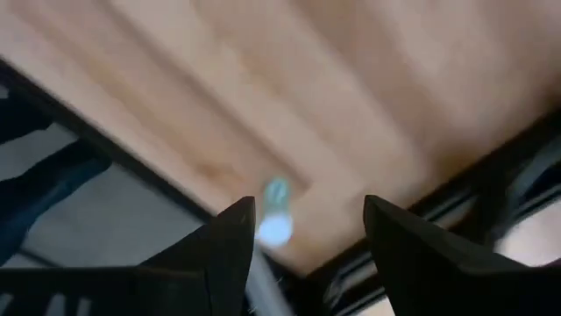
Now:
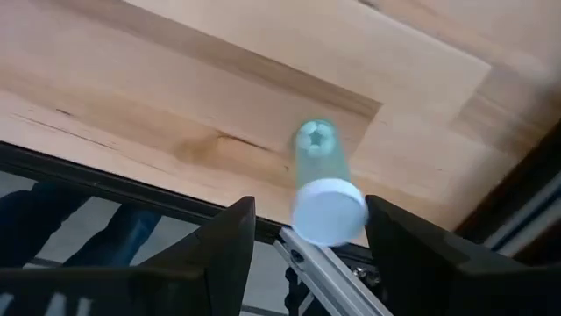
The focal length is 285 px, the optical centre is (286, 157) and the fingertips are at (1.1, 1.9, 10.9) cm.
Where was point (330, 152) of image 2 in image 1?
[280, 202]
